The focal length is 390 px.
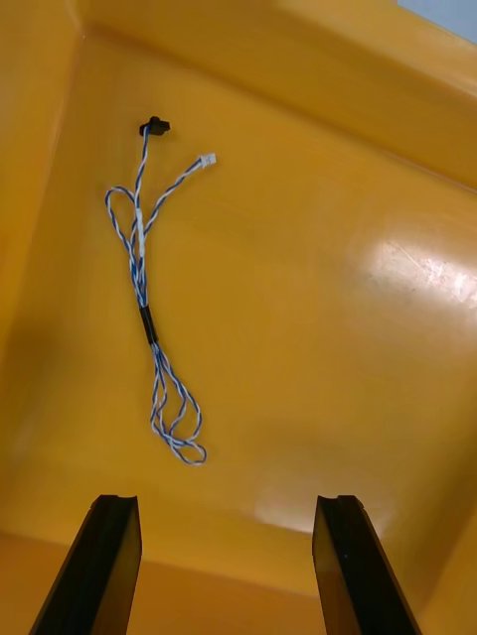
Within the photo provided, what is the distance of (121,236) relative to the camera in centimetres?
19.1

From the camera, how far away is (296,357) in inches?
8.46

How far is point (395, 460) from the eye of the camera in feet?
0.78

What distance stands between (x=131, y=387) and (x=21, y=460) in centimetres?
7.4

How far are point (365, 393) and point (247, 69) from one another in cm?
17.5

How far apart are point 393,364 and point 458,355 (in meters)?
0.04

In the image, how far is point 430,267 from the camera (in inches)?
8.34

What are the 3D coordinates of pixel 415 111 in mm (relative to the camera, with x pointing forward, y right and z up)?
(155, 74, 82)

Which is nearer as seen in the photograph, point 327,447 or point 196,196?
point 196,196

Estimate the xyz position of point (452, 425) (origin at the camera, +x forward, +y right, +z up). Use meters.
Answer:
(0.236, 0.135, -0.066)

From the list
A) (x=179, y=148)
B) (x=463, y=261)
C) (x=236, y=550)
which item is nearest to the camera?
(x=179, y=148)

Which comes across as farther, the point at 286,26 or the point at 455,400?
the point at 455,400

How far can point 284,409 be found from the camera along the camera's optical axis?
0.22m

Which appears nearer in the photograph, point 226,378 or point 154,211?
point 154,211

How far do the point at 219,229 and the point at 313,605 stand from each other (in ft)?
0.80

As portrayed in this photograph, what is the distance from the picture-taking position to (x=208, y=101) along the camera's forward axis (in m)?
0.18

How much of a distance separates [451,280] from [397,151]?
76 millimetres

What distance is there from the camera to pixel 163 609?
0.21 m

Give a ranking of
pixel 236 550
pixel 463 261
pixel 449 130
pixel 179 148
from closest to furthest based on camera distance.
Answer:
pixel 449 130, pixel 179 148, pixel 463 261, pixel 236 550

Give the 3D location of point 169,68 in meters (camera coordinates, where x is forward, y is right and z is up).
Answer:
(0.178, -0.028, 0.114)

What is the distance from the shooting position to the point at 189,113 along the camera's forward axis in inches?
7.24

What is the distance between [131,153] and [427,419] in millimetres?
221

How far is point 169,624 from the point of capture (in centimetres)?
20.7
